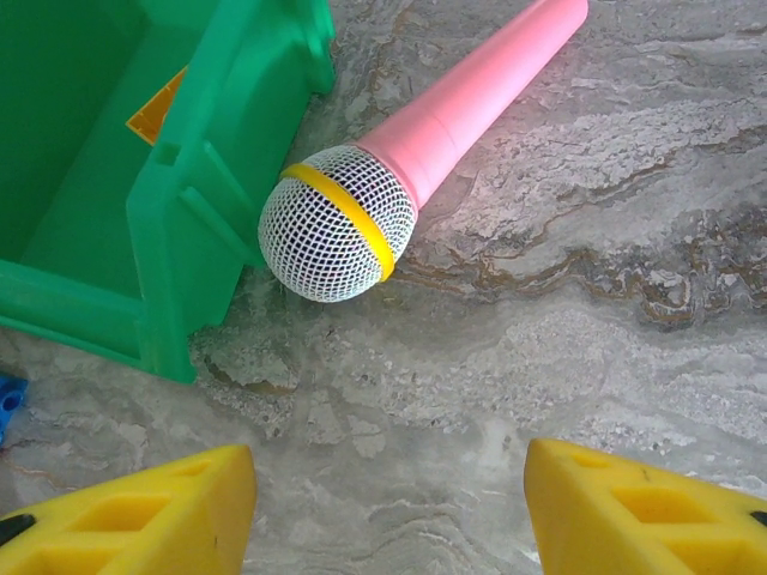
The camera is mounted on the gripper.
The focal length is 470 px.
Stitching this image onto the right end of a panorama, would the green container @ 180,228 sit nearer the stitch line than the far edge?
Yes.

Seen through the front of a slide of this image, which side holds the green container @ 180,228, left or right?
Left.

